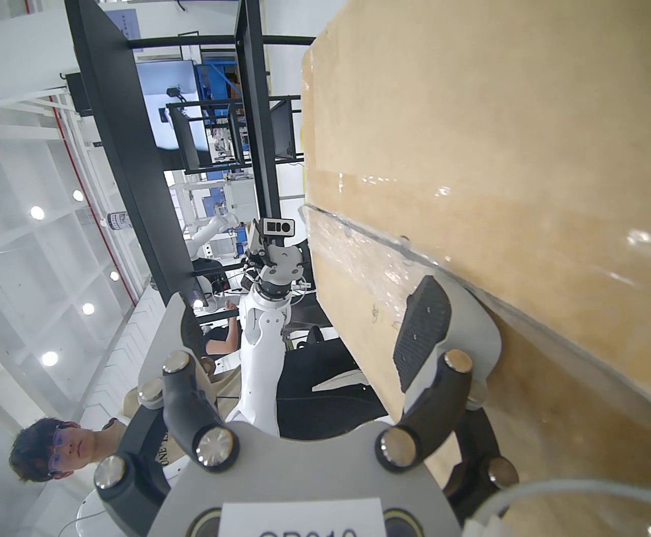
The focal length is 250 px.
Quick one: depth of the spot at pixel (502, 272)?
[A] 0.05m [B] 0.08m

B

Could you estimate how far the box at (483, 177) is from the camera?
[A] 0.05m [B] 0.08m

B

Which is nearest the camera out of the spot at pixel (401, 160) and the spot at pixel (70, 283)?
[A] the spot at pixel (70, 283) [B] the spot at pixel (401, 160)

B

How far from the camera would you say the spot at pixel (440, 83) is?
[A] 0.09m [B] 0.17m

A

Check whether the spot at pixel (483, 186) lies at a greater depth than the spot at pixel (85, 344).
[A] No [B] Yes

A

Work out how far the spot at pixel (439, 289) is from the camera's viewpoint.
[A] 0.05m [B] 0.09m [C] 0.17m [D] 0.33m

B

